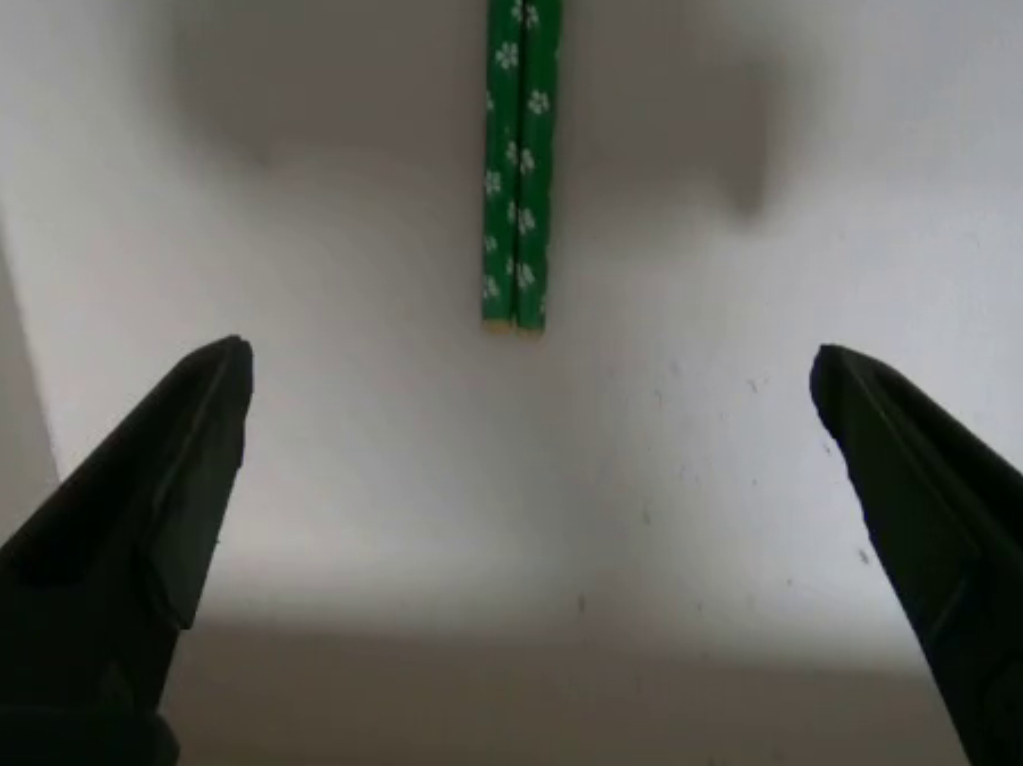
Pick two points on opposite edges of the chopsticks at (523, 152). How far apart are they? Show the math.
Real size: about 1.3 cm
Opposite edges: (486, 151), (552, 154)
Apparent size = sqrt((552 - 486)^2 + (154 - 151)^2) = 66 px
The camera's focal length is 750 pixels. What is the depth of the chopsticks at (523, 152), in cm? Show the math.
Depth = focal length * real size / apparent size = 750 * 1.3 / 66 = 14.8 cm
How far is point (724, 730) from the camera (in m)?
0.214
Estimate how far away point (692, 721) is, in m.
0.214
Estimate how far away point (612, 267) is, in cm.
16.4
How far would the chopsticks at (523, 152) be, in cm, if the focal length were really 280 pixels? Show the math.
Depth = focal length * real size / apparent size = 280 * 1.3 / 66 = 5.5 cm
